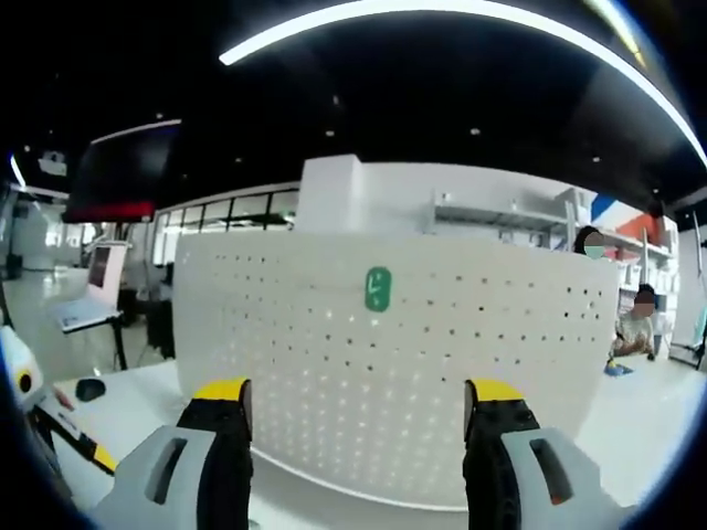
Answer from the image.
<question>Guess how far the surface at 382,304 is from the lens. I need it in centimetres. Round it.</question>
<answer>23 centimetres.</answer>
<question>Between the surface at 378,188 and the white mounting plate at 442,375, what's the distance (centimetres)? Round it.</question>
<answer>279 centimetres.</answer>
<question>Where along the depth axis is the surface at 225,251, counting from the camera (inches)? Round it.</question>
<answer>12 inches.</answer>
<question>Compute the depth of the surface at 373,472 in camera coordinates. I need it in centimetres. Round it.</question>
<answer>22 centimetres.</answer>
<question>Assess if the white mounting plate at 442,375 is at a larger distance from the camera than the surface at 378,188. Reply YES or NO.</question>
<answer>NO.</answer>
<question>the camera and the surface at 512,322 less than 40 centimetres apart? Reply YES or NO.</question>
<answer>YES.</answer>
